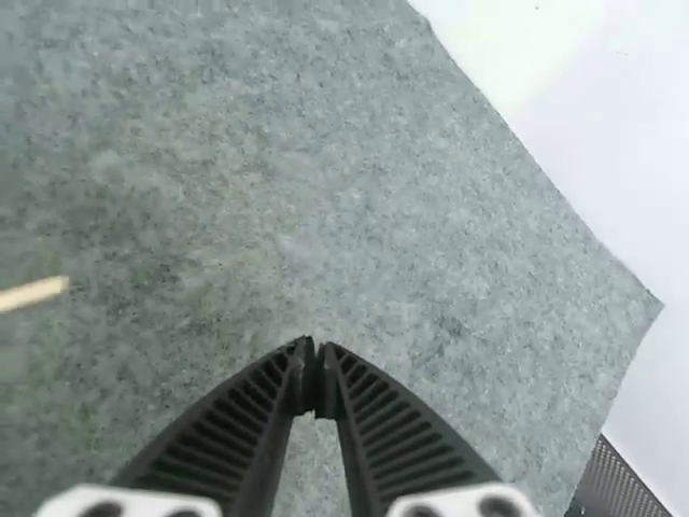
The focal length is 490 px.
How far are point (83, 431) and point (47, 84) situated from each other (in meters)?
0.135

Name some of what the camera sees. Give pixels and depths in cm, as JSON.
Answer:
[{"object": "mat", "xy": [324, 161], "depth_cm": 25.4}]

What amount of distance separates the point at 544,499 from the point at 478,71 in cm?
32.3

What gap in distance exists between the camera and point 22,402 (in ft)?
0.479

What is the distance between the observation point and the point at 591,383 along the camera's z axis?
0.925ft

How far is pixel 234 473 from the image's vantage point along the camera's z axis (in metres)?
0.082

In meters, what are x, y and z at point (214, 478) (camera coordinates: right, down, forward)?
(-0.020, 0.036, 0.080)

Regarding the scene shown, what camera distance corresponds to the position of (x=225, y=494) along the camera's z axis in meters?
0.077

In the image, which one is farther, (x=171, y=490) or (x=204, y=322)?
(x=204, y=322)

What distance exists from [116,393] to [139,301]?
1.30 inches

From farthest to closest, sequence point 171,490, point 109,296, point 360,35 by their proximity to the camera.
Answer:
point 360,35
point 109,296
point 171,490

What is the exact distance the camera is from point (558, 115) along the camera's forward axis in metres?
0.381

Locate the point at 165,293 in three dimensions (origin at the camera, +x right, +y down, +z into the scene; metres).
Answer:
(-0.065, 0.014, 0.181)

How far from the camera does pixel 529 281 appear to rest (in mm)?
296

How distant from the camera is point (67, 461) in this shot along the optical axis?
0.476ft

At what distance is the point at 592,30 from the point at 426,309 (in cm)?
25.5

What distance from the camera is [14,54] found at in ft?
0.636
